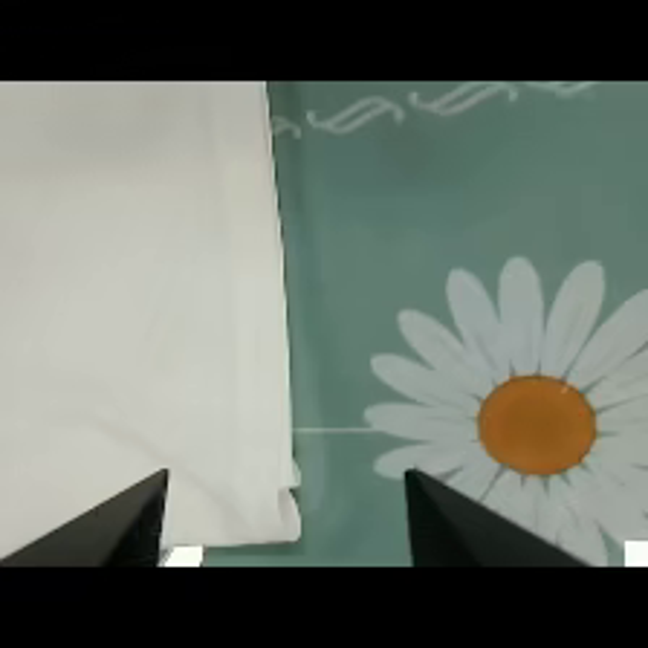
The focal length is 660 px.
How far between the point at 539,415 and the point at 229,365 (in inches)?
4.65

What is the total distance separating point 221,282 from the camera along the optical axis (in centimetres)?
26.0

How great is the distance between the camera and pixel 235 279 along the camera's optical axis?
0.844 ft

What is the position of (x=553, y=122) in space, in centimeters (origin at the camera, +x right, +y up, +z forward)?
(8.4, 7.4, 20.6)

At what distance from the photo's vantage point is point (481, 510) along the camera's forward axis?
163mm

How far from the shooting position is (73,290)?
0.926 feet

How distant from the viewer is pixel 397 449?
10.04 inches

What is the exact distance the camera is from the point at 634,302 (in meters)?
0.214

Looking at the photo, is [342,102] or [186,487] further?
[186,487]

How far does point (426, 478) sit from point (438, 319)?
70 mm

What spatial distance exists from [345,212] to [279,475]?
110 mm

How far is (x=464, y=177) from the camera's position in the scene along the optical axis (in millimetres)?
219

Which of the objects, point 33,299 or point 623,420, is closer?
point 623,420

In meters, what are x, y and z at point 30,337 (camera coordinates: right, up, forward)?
(-0.111, 0.010, 0.295)

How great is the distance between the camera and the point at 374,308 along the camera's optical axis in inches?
9.55

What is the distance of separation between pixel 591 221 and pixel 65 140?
0.196 m

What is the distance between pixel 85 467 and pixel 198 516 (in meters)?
0.058

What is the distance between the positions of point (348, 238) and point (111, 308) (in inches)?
4.17

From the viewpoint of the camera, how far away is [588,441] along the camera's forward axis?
9.10 inches

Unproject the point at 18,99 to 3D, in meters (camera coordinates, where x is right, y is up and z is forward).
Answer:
(-0.104, 0.103, 0.264)
